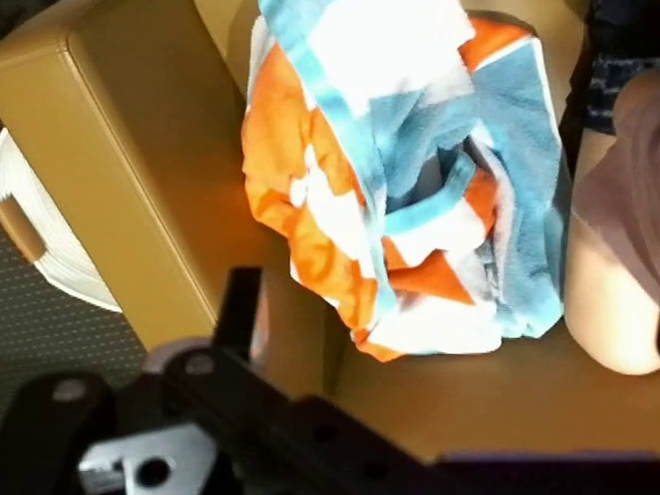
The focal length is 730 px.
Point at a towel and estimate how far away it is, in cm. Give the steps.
Location: (404, 170)
Opposite edges: (242, 135), (552, 111)
Apparent size = sqrt((552 - 242)^2 + (135 - 111)^2) = 311 px
Physical size ≈ 32.2 cm
Depth = focal length * physical size / apparent size = 730 * 32.2 / 311 = 75.6 cm
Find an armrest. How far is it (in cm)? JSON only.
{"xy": [108, 82], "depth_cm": 62.8}
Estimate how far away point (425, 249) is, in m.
0.765
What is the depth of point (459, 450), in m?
0.780
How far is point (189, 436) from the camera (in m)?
0.113
